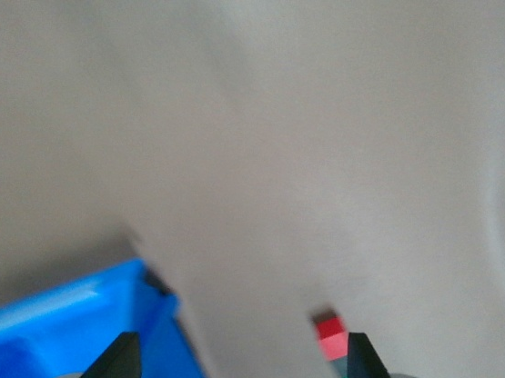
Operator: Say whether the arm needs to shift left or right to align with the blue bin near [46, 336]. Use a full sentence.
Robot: To line up with the blue bin near [46, 336], the gripper must shift left.
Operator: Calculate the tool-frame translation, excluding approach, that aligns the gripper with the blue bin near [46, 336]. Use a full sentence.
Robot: It's 27.9 cm to the left and 11.4 cm down in the gripper's frame.
